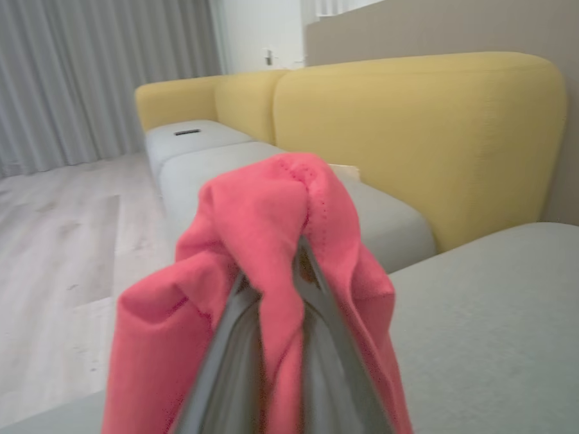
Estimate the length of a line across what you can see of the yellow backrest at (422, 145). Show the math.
True size ≈ 42.9 cm
Edges: (416, 57), (427, 219)
Size in the image = √((427 − 416)² + (219 − 57)²) = 162 px
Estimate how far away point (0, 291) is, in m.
1.210
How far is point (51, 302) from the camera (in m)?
1.118
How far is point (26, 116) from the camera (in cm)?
287.9
